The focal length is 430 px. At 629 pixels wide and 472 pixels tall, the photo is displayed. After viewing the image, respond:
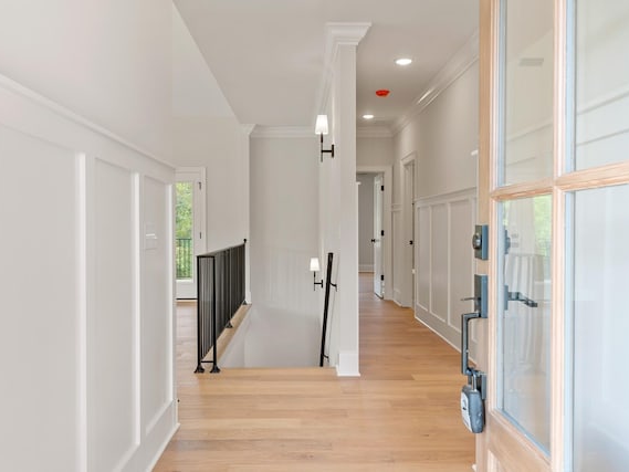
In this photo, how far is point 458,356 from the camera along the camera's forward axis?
3751 millimetres

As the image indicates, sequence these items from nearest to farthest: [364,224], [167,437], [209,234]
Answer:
[167,437]
[209,234]
[364,224]

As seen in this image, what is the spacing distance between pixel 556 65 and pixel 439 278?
4.03 metres

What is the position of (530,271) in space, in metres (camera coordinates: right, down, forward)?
(0.49, 0.08, 0.98)

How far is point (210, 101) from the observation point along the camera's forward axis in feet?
19.5

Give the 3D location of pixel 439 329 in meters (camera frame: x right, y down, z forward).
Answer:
(1.33, 1.00, 4.61)

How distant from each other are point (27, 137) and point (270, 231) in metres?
5.73

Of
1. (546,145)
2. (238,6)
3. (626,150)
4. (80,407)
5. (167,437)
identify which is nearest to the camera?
(626,150)

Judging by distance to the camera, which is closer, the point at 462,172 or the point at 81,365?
the point at 81,365

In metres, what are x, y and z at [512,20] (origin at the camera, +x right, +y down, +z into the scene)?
(0.48, -0.52, 1.05)

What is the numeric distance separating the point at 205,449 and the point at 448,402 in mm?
1515

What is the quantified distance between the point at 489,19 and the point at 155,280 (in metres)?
1.72

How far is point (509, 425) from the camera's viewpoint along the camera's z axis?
101 centimetres

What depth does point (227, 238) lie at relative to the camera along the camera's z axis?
261 inches

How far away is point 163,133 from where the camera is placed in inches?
86.6

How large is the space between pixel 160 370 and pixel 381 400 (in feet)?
4.58

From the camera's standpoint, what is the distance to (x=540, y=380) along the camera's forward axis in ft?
3.04

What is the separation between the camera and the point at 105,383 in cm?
151

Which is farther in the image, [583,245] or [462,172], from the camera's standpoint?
[462,172]

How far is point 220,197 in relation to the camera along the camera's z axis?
21.9ft

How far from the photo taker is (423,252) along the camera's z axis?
5.26 meters

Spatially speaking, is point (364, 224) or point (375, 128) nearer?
point (375, 128)

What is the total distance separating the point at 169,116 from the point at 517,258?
195 centimetres
